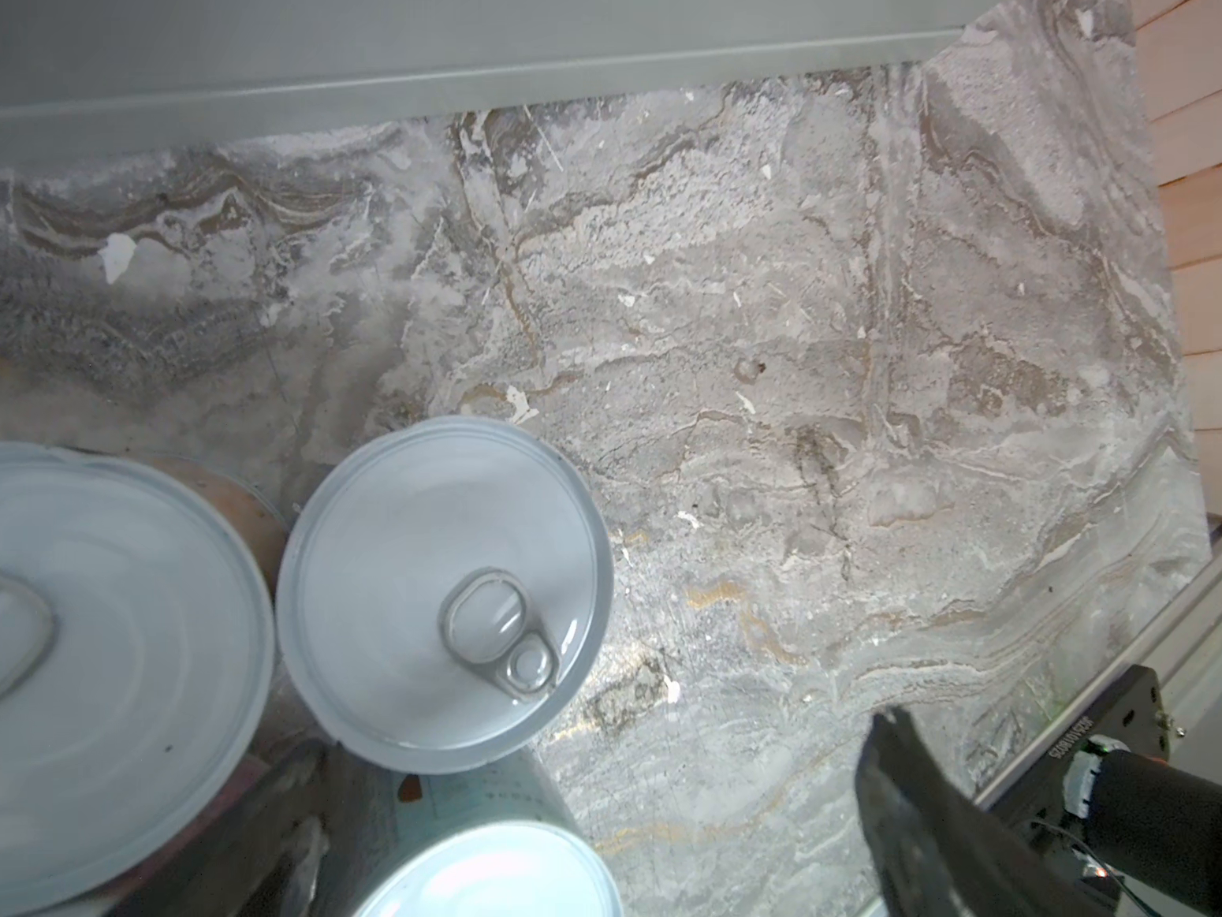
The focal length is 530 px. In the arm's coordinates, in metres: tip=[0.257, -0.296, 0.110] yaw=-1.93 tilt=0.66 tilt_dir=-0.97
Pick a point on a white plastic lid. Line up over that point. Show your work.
White plastic lid: at (11, 800)
Going straight down, the gripper lands at: (523, 692)
Error right in the picture ≈ -0.091 m
Error up in the picture ≈ -0.004 m
Picture right, in the arm's axes = (cos(yaw), sin(yaw)) = (cos(-1.93), sin(-1.93)) = (-0.352, -0.936)
Picture up, in the arm's axes = (-sin(yaw), cos(yaw)) = (0.936, -0.352)
Move = error right * picture right + error up * picture up = -0.091 * (-0.352, -0.936) + (-0.004) * (0.936, -0.352) = (0.028, 0.087) m
Goal = tip + move = (0.257, -0.296) + (0.028, 0.087) = (0.285, -0.209) m
Distance to move = sqrt(0.028^2 + 0.087^2) = 0.091 m
Lined up before the move (within 0.02 m)? 0.091 >= 0.02, so no
